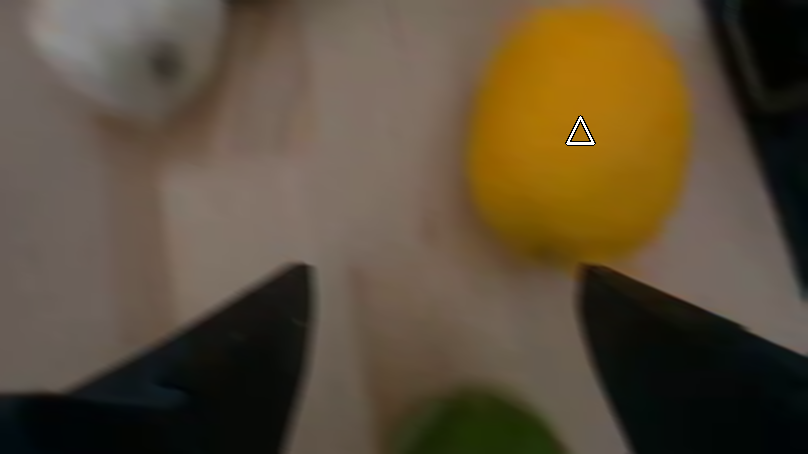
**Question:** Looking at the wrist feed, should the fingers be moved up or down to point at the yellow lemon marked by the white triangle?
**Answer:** up

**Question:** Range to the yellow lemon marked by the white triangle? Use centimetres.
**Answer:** 12.1 centimeters

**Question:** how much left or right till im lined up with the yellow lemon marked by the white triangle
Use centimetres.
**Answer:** right by 3.0 centimeters

